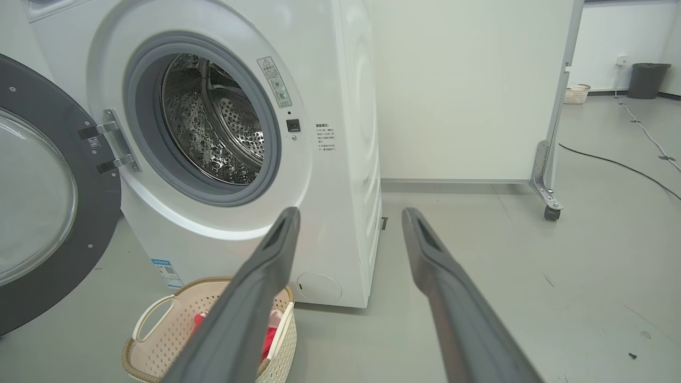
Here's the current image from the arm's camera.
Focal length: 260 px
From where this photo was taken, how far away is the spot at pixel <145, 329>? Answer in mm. About 678 mm from the camera.
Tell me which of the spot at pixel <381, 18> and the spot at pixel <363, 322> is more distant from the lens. The spot at pixel <381, 18> sits farther back.
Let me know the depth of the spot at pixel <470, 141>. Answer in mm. About 989 mm from the camera.
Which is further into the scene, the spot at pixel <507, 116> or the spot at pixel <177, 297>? The spot at pixel <507, 116> is the more distant one.
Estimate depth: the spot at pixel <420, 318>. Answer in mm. Estimated at 630 mm.
